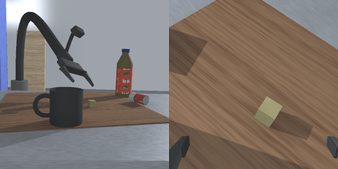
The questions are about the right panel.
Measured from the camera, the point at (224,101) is 26.5 cm away.
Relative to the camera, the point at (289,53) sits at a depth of 33.3 cm.
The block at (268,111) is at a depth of 24.8 cm.
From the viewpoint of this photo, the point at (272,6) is 38.8 cm away.
